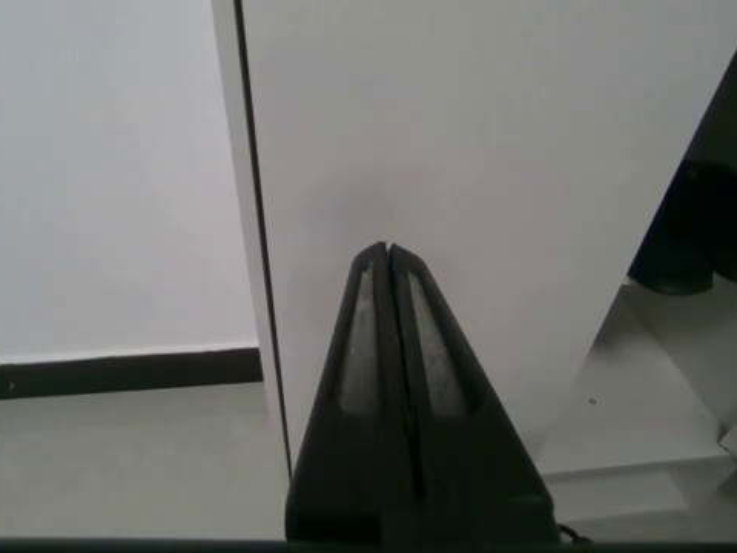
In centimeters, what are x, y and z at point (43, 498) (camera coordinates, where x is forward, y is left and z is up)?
(58.6, 39.3, -26.9)

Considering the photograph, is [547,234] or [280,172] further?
[547,234]

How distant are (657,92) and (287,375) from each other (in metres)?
0.257

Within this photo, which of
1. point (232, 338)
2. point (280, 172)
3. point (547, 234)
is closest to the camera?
point (280, 172)

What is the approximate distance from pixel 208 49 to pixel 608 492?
65.8 centimetres

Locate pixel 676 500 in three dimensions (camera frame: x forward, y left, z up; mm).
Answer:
(623, -375, -273)

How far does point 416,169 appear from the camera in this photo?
0.248 meters

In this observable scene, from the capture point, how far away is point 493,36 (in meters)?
0.214

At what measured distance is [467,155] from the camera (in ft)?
0.815

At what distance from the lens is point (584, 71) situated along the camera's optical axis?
0.231 m

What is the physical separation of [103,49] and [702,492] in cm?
78.0

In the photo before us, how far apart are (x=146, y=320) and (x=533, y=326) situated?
1.603 feet

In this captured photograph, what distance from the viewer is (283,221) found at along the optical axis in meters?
0.252

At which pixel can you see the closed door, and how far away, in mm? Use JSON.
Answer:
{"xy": [473, 154], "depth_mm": 248}

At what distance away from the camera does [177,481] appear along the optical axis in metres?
0.608

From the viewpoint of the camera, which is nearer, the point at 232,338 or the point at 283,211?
the point at 283,211

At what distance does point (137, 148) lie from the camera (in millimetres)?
489

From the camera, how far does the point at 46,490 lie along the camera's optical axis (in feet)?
1.946
